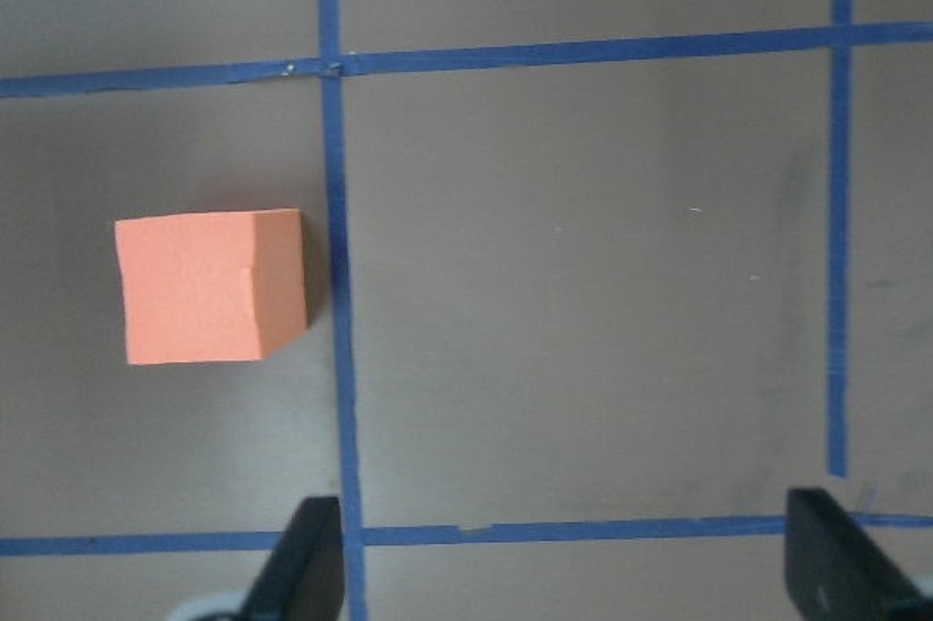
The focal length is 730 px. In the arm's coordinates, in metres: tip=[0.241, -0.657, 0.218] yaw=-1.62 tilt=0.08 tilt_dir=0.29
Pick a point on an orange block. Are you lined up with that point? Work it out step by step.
Orange block: at (210, 279)
Going straight down, the gripper lands at: (544, 352)
Offset right in the image ≈ -0.139 m
Offset up in the image ≈ 0.043 m
Image right, in the arm's axes = (cos(yaw), sin(yaw)) = (cos(-1.62), sin(-1.62)) = (-0.049, -0.999)
Image up, in the arm's axes = (-sin(yaw), cos(yaw)) = (0.999, -0.049)
Move = offset right × image right + offset up × image up = -0.139 × (-0.049, -0.999) + 0.043 × (0.999, -0.049) = (0.050, 0.137) m
Target = tip + move = (0.241, -0.657) + (0.050, 0.137) = (0.291, -0.520) m
Length of the move = √(0.050² + 0.137²) = 0.146 m
Lined up (within 0.02 m)? 0.146 ≥ 0.02, so no
